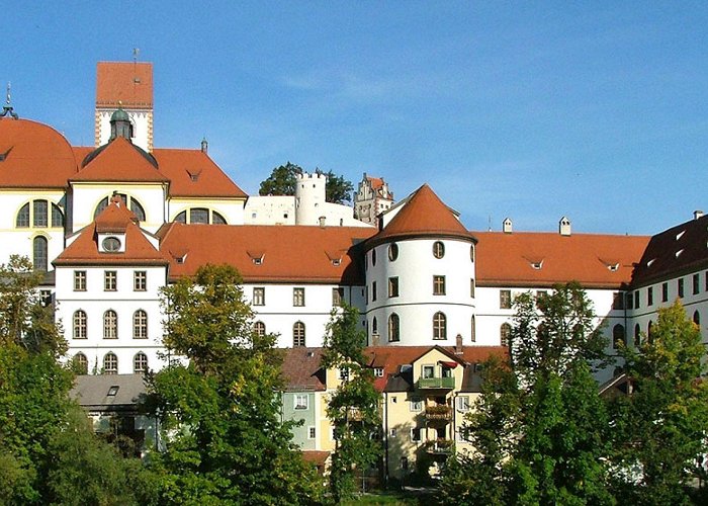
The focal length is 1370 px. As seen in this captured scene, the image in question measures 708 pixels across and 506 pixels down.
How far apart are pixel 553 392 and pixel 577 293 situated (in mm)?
14867

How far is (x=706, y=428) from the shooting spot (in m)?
58.4

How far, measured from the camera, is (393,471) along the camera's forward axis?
66.1 meters

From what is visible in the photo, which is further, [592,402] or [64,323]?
[64,323]

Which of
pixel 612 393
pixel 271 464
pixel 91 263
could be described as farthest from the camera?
pixel 91 263

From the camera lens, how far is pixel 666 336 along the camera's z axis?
62719mm

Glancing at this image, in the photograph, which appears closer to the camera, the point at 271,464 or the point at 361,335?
the point at 271,464

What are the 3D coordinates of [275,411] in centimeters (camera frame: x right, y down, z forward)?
(-333, 672, 5828)

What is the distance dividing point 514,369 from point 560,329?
532 centimetres

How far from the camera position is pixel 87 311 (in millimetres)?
77312

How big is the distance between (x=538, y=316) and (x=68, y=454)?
29402 millimetres

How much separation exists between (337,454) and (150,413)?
29.5 ft

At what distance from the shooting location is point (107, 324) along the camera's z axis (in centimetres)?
7738

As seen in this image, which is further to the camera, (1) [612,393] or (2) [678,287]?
(2) [678,287]

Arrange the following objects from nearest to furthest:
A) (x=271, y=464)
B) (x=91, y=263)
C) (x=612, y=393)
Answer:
(x=271, y=464)
(x=612, y=393)
(x=91, y=263)

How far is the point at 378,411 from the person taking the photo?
2645 inches

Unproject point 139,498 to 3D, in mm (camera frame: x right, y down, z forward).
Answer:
(-8713, 9943, 55688)

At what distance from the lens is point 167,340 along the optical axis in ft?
216

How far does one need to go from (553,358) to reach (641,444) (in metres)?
10.8

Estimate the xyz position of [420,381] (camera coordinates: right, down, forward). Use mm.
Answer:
(3280, 6334, 68000)

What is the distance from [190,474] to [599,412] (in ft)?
56.7

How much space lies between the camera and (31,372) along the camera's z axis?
6047 cm

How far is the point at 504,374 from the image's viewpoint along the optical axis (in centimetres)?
6222
